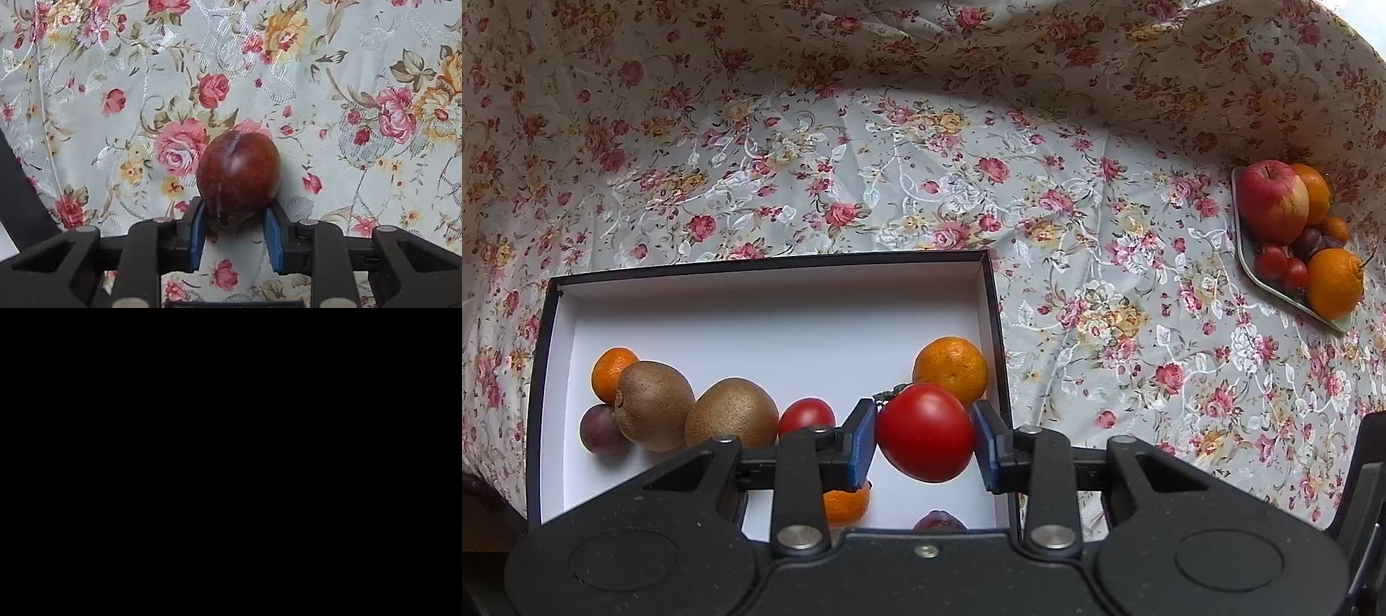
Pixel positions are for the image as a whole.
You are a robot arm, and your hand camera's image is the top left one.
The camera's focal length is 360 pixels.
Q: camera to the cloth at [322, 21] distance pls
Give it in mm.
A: 159 millimetres
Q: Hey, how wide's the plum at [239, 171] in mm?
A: 32 millimetres
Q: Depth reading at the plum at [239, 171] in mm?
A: 121 millimetres
